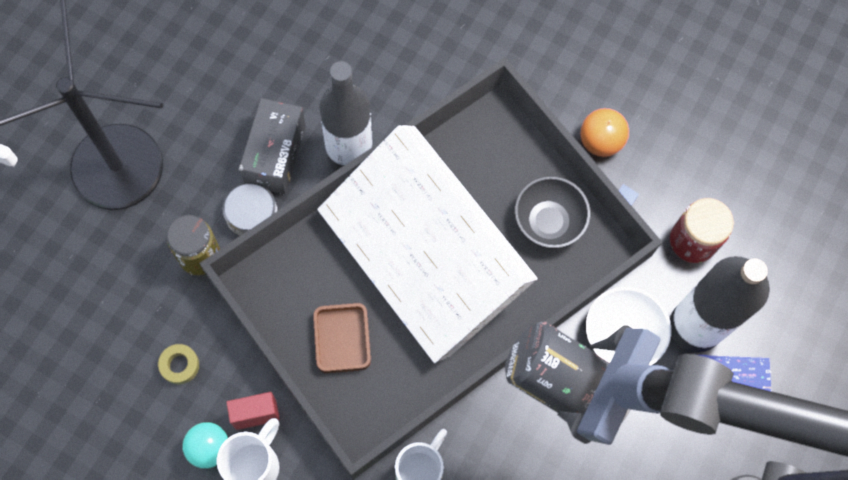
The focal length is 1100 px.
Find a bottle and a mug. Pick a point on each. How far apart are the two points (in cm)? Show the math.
Bottle: at (345, 118), depth: about 164.3 cm
Mug: at (421, 461), depth: about 168.6 cm
Gap across the image: about 53.1 cm
Depth gap = 168.6 - 164.3 = 4.3 cm
Total distance = sqrt(gap across the image^2 + depth gap^2) = sqrt(53.1^2 + 4.3^2) = 53.3 cm
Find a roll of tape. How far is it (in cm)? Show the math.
Position in the image: (172, 354)
Opposite edges: (159, 364), (198, 364)
Size in the image = 198 - 159 = 39 px
True size: about 6.0 cm
Depth = focal length * true size / size in the image = 1100 * 6.0 / 39 = 169.2 cm
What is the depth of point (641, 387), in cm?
119.9
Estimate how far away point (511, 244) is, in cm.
180.0
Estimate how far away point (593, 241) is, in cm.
180.4
